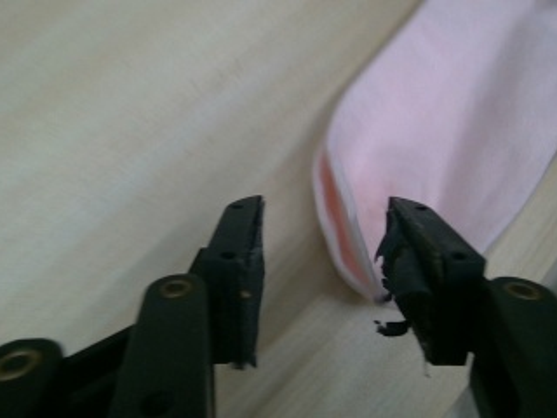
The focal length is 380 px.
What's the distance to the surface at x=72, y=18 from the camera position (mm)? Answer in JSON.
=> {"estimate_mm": 151}
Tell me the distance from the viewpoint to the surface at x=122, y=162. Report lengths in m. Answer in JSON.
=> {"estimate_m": 0.141}
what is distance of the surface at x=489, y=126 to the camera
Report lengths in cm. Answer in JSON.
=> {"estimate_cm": 15.7}
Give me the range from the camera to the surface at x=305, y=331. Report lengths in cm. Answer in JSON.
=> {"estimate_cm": 13.4}
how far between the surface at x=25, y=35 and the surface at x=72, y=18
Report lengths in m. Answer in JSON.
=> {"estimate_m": 0.018}
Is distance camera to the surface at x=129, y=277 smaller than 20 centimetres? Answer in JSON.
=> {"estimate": true}
